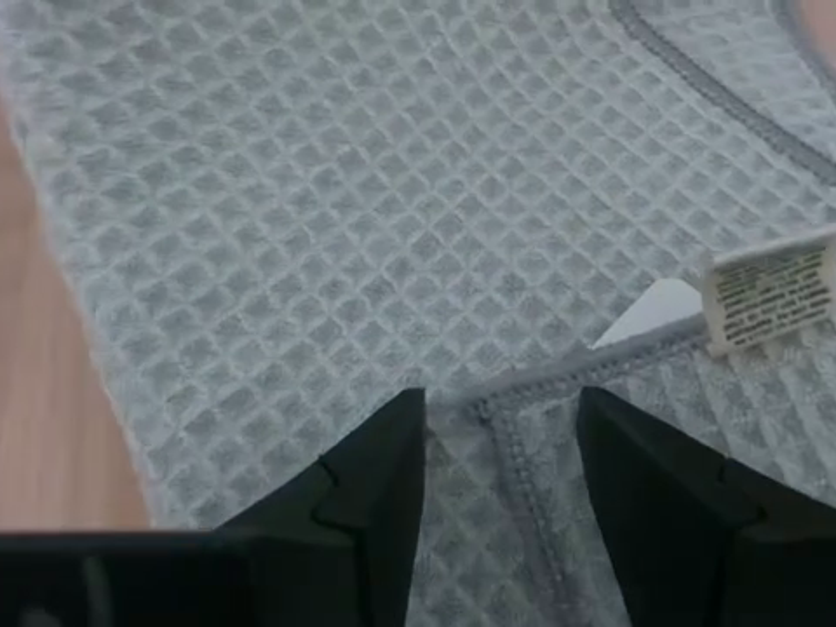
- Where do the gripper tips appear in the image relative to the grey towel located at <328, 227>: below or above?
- In the image, the gripper tips are below the grey towel located at <328, 227>.
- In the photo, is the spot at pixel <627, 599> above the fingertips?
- No.
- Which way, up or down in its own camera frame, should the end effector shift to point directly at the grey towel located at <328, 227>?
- Going by the hand-eye camera, the hand must shift toward the grey towel located at <328, 227> up.
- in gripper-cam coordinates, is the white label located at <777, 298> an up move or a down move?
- In the camera picture, the vertical way to aim at the white label located at <777, 298> is up.
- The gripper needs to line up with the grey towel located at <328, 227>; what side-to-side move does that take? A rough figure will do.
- For the fingers to line up with the grey towel located at <328, 227>, the hand should shift 4 cm left.
